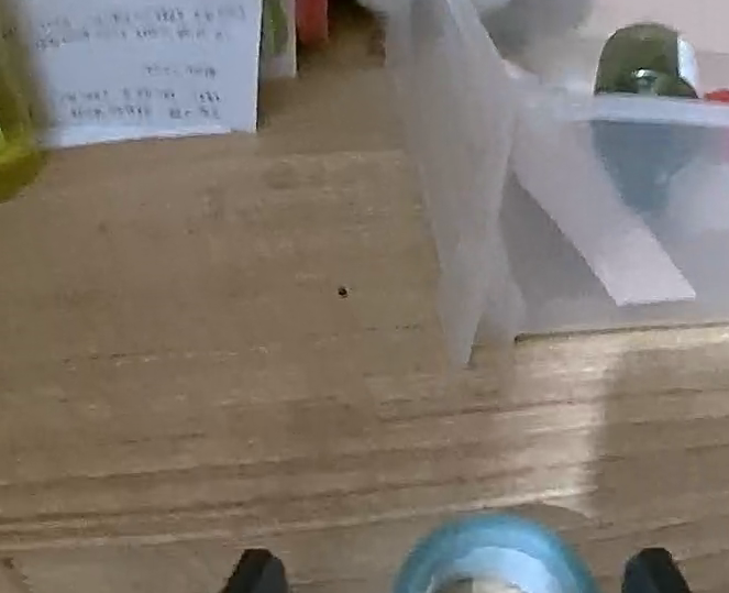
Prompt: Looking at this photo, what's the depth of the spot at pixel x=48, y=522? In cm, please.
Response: 14.2

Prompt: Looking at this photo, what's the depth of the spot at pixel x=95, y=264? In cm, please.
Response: 20.4

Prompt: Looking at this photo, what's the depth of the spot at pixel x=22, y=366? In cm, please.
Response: 17.5

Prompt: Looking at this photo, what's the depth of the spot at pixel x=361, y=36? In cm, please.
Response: 31.6

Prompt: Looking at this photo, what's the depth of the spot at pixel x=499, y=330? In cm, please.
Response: 17.3

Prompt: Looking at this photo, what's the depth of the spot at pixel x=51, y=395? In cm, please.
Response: 16.9

